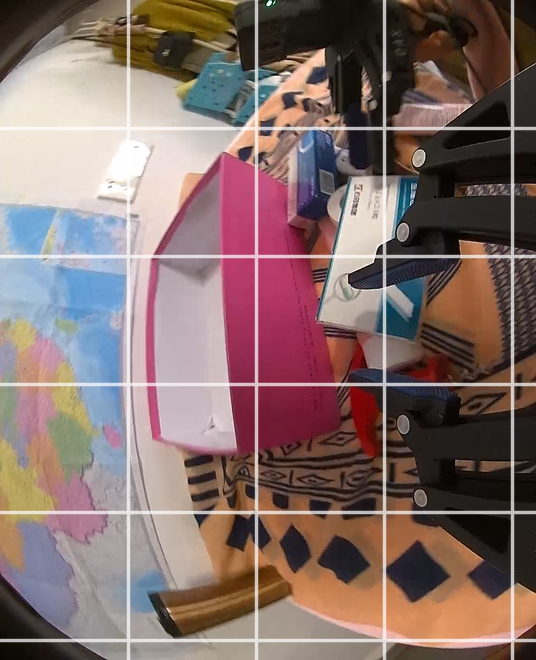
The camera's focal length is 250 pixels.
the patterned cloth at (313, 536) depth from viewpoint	211 millimetres
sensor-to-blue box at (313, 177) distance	209 millimetres
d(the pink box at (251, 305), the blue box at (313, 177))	138 millimetres
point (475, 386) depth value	130 millimetres
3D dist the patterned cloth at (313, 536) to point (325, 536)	20 millimetres
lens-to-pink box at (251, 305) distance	187 millimetres
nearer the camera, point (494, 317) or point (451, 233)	point (451, 233)
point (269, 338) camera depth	189 millimetres
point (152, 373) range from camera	337 millimetres
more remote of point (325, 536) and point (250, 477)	point (250, 477)
